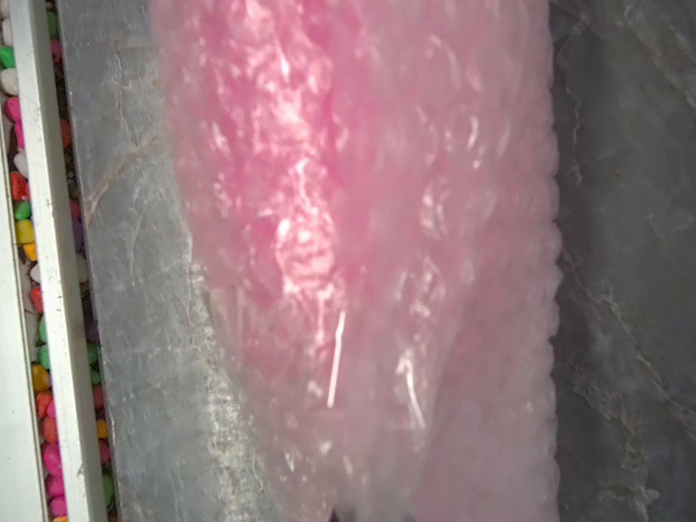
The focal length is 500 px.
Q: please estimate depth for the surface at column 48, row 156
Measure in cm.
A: 20.3 cm
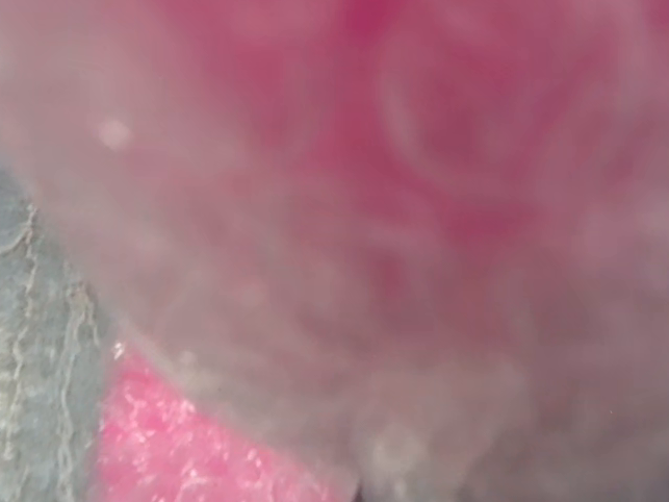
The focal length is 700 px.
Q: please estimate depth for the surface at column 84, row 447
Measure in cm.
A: 15.4 cm
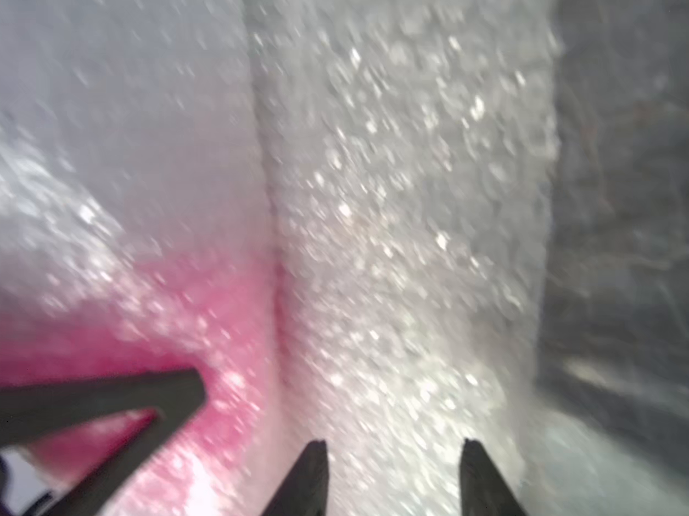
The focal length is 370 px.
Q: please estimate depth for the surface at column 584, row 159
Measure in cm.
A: 7.8 cm
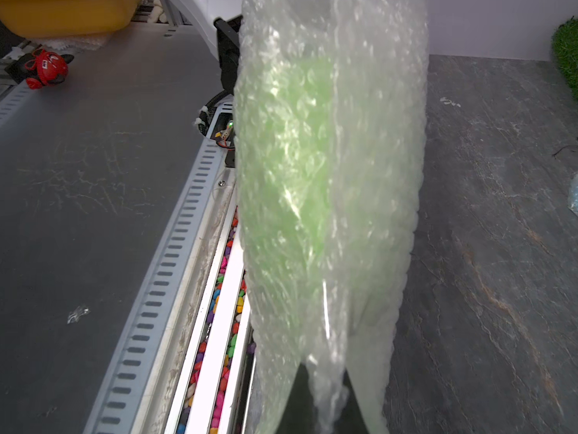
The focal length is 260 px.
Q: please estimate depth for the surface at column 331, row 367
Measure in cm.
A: 7.3 cm
